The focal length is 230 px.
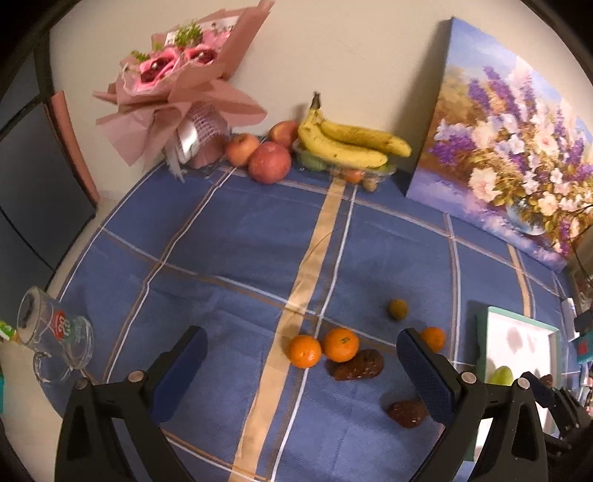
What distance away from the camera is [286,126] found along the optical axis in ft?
1.312

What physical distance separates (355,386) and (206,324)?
0.188 m

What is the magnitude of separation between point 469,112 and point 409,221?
242 mm

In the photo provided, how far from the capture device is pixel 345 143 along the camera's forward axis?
379 millimetres

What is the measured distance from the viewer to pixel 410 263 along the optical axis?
1.031 ft

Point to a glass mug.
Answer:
(52, 334)

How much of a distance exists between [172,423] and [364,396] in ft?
0.730

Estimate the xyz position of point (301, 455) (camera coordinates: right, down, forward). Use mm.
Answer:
(2, 205, 176)

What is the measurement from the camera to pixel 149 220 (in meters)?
0.333

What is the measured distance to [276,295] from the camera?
0.275m

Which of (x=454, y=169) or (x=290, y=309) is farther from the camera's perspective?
(x=454, y=169)

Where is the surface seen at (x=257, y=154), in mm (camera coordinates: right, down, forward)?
(-73, -182, 356)

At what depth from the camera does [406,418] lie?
18.0 cm

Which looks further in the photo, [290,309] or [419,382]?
[290,309]

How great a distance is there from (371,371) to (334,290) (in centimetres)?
11.2

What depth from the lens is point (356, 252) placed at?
1.046ft

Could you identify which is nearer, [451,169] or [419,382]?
[419,382]

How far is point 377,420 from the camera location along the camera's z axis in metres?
0.199
